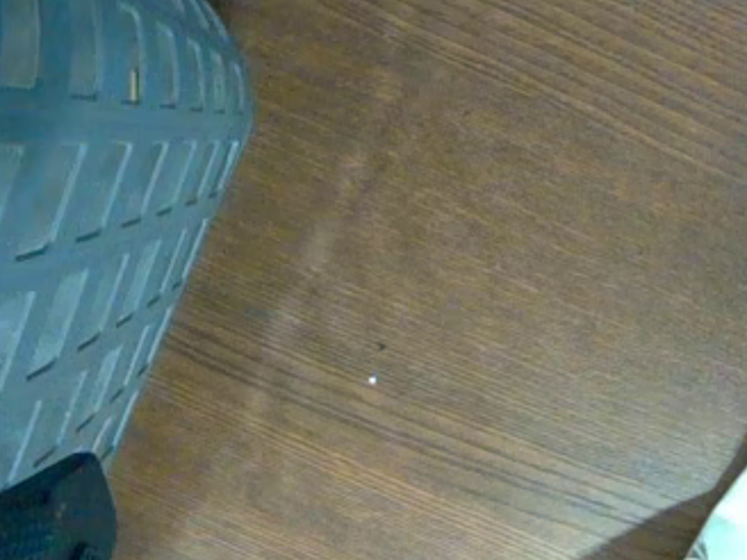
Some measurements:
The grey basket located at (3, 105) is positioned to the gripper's left.
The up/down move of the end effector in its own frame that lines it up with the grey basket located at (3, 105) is 36 millimeters up.
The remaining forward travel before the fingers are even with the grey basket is 50 millimeters.
